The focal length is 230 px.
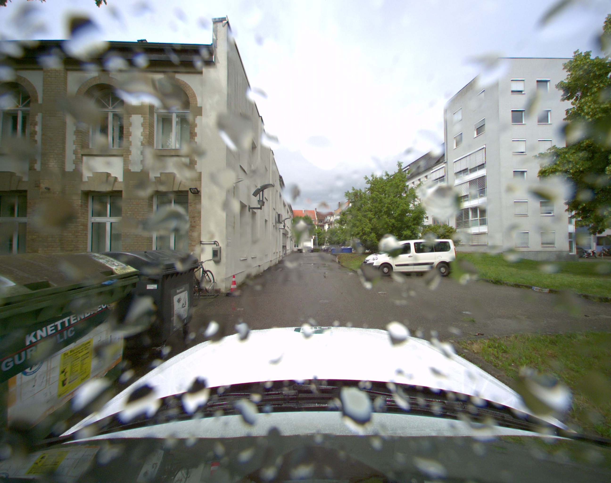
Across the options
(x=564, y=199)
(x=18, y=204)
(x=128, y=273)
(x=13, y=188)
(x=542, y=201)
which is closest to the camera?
(x=128, y=273)

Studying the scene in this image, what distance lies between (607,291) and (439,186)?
2833cm

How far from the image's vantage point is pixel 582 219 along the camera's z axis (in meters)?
10.6

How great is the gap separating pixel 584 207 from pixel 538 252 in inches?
608

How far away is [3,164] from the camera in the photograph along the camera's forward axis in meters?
7.35

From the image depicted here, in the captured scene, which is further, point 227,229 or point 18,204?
point 18,204

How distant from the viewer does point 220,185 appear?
7.35 metres

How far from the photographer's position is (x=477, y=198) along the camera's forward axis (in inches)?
1012

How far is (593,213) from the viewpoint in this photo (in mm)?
10180

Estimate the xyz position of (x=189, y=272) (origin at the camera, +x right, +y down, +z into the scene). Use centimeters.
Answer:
(-189, 50, 359)

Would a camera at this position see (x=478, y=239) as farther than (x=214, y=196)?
Yes

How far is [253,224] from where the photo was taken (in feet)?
39.7

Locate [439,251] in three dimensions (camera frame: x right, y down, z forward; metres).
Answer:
(6.77, 0.58, 11.94)

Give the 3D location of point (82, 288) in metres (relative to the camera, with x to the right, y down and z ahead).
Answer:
(-1.66, 0.35, 1.67)

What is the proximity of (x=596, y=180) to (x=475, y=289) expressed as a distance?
28.8 ft

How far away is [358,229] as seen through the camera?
1956 cm

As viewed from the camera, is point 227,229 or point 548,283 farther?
point 548,283

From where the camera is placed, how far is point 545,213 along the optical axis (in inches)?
947

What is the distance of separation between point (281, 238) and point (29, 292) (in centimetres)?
2465

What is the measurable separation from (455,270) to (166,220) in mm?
13689

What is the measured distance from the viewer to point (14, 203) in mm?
8099

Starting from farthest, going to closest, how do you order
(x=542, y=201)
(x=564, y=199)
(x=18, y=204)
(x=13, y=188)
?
(x=542, y=201) > (x=564, y=199) > (x=18, y=204) > (x=13, y=188)

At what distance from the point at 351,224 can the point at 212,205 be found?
57.9 ft
